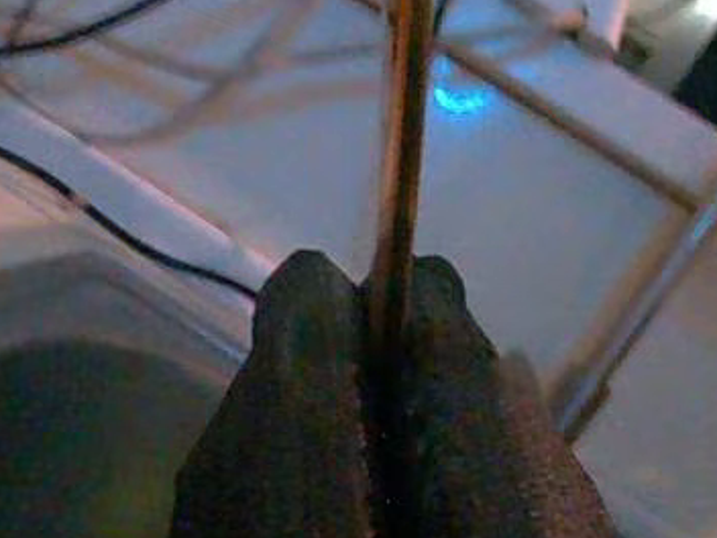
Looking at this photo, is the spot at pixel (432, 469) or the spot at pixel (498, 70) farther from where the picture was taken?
the spot at pixel (498, 70)
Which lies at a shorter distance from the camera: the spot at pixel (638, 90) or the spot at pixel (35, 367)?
the spot at pixel (35, 367)
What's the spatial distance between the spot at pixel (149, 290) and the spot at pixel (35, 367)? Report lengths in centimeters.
11.2 cm
